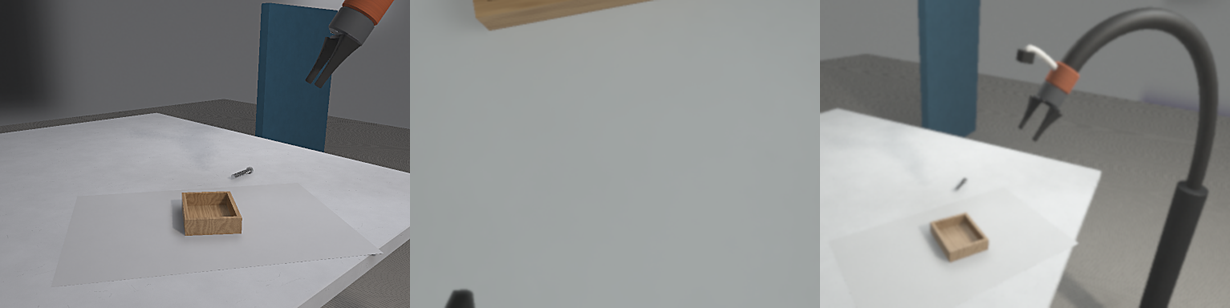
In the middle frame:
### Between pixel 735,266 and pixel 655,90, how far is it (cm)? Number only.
9.2

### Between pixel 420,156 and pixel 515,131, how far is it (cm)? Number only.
4.7

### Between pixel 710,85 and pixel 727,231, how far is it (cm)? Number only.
7.0

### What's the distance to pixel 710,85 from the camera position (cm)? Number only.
37.2

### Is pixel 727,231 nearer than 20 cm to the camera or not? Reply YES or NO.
NO

